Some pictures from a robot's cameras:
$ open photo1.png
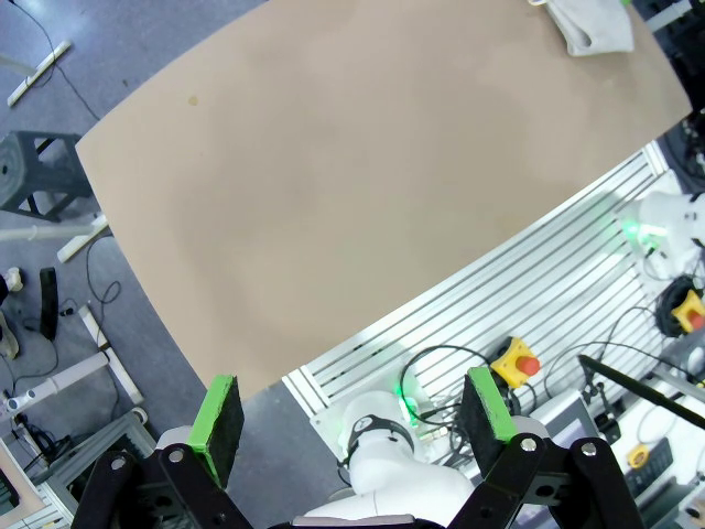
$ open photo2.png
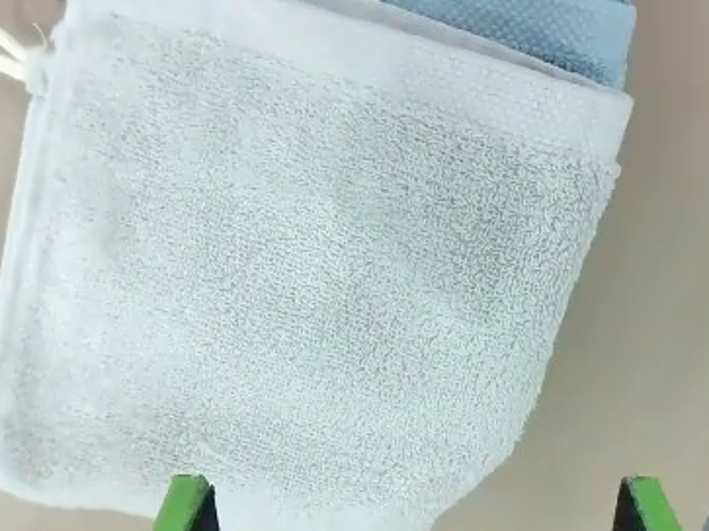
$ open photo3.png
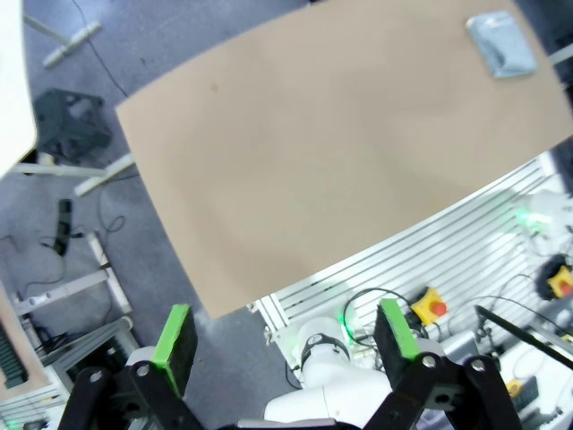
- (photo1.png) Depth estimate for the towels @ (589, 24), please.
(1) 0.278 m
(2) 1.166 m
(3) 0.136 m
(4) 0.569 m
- 4
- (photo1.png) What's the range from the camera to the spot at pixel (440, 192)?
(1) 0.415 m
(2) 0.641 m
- 2
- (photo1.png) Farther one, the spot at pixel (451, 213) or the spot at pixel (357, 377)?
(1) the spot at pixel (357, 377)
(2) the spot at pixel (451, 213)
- 1
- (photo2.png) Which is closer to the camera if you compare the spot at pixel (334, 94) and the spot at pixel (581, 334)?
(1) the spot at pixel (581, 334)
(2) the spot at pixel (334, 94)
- 2
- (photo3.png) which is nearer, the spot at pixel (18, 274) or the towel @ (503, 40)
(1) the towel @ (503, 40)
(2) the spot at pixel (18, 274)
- 1
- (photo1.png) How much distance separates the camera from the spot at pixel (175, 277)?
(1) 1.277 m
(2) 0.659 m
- 2
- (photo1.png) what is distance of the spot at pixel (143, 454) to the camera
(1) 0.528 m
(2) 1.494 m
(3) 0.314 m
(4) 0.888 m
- 2
